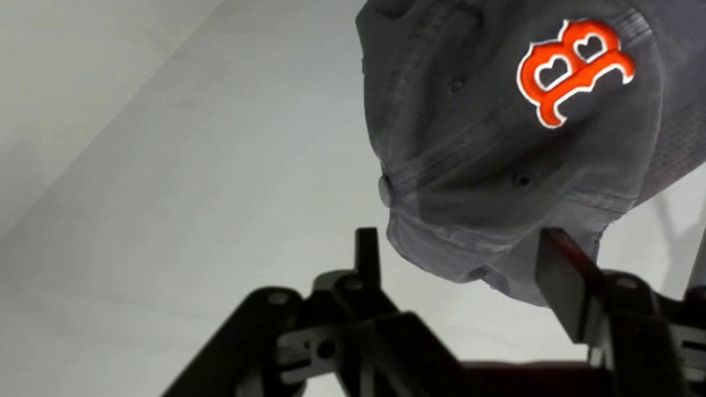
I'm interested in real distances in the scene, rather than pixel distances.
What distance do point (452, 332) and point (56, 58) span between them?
920 mm

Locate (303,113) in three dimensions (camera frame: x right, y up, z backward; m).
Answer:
(-0.092, 0.159, -0.925)

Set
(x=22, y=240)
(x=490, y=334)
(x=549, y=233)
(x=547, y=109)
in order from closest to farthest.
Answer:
(x=549, y=233) → (x=547, y=109) → (x=490, y=334) → (x=22, y=240)

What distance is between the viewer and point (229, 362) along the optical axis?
9.4 centimetres

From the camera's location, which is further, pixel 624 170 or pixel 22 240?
pixel 22 240

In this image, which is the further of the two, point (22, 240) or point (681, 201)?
point (22, 240)

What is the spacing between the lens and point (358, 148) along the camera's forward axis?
0.825m

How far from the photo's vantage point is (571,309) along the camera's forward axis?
137mm

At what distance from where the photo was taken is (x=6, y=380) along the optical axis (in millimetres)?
786

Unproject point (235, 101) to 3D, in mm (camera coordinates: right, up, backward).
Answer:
(-239, 199, -1013)

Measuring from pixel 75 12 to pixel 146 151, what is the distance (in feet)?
0.977

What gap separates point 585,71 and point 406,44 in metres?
0.071

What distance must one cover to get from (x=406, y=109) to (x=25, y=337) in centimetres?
89.0

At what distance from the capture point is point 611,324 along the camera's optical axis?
9.7 centimetres

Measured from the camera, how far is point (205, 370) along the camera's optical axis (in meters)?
0.092

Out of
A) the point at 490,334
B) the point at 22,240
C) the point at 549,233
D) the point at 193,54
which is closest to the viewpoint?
the point at 549,233

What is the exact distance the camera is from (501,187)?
0.194 meters

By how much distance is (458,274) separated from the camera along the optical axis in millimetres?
215

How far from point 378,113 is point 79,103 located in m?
1.038

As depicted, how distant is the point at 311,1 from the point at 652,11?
40.47 inches

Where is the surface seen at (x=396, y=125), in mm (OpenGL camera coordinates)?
(17, 29, -196)

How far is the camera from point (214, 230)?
2.713 ft

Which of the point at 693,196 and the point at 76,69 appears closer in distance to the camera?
the point at 693,196
